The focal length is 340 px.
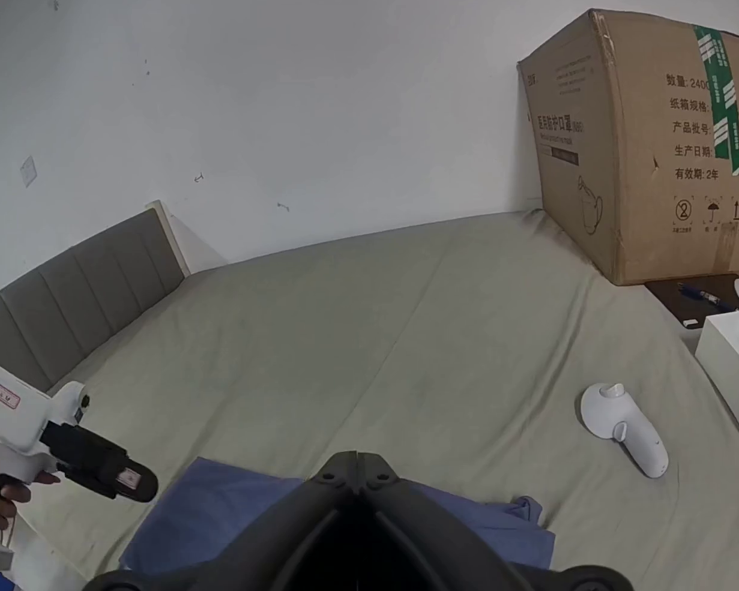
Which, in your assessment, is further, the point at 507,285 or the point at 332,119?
the point at 332,119

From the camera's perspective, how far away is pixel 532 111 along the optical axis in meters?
0.905

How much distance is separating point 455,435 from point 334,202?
1017 millimetres

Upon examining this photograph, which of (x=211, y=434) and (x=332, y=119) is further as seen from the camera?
(x=332, y=119)

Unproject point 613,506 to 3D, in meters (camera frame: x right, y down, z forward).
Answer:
(0.230, 0.190, 0.223)

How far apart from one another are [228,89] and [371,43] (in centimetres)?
55.2

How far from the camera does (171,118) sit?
113.9cm

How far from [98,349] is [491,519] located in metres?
1.222

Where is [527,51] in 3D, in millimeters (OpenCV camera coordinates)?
(512, -781, 842)

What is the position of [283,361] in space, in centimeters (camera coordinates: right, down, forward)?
(-15.1, 11.6, 58.1)

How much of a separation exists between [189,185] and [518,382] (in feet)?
4.637

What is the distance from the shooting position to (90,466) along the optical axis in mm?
221

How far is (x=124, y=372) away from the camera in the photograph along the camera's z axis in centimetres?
70.2

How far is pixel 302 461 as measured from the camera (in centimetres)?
36.8

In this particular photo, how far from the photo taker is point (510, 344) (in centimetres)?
47.6

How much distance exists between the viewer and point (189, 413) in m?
0.498

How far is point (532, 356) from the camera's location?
43.9 cm

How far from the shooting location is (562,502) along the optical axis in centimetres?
24.7

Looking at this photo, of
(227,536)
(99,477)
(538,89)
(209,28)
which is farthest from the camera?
(209,28)

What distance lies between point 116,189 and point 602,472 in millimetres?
1961

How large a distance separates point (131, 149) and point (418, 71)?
49.90 inches

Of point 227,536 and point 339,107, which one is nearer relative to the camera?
point 227,536

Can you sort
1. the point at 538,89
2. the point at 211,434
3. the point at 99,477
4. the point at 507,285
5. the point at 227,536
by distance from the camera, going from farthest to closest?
the point at 538,89, the point at 507,285, the point at 211,434, the point at 227,536, the point at 99,477
